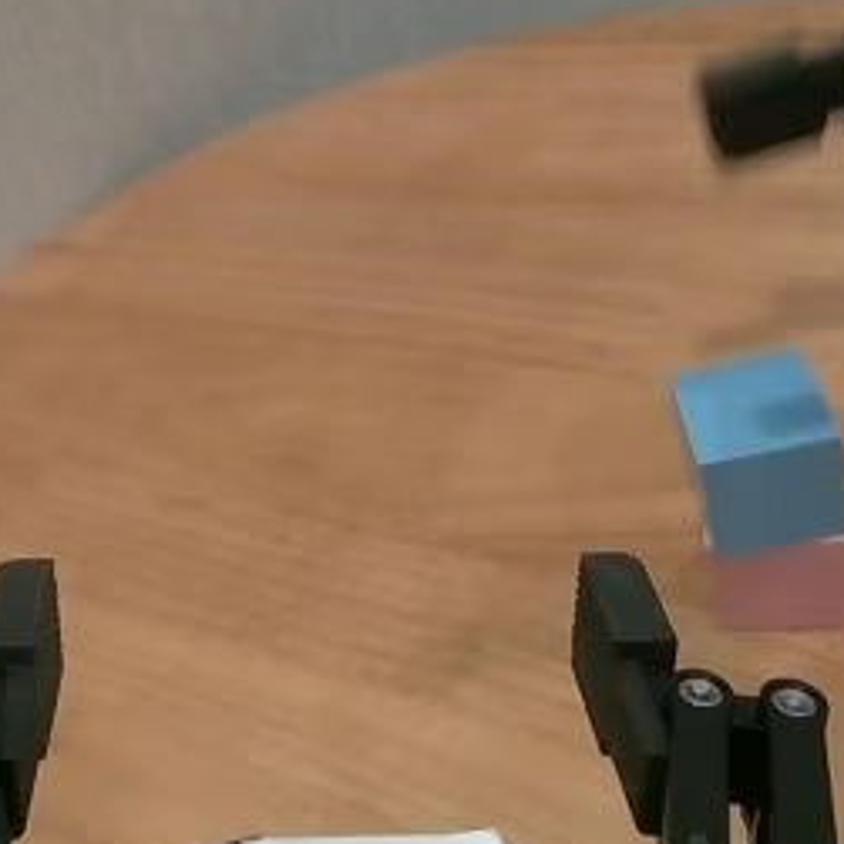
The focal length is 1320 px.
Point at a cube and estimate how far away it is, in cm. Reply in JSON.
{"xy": [761, 432], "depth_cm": 28.0}
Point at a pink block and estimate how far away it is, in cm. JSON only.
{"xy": [798, 590], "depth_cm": 29.9}
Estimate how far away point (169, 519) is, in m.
0.405
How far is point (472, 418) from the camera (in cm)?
39.9
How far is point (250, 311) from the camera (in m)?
0.480
